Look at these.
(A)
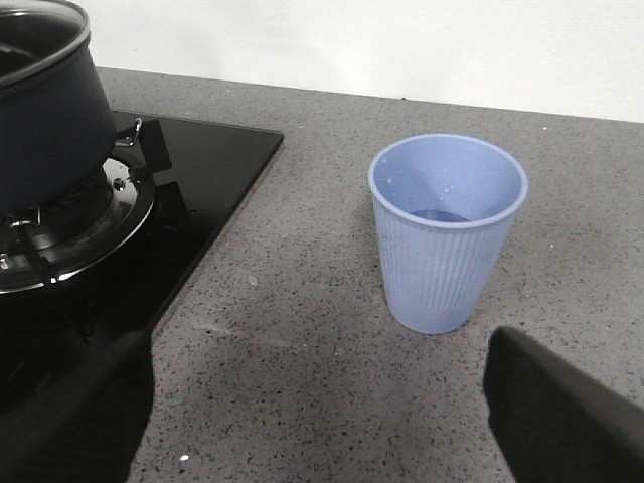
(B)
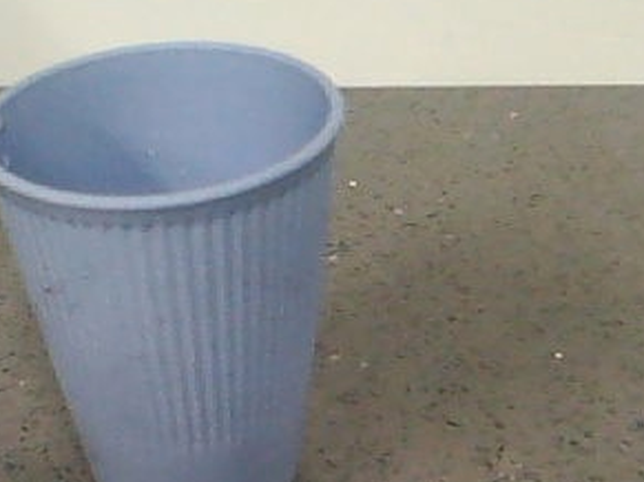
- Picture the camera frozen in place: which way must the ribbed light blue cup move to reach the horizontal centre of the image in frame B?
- right
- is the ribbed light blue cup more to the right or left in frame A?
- right
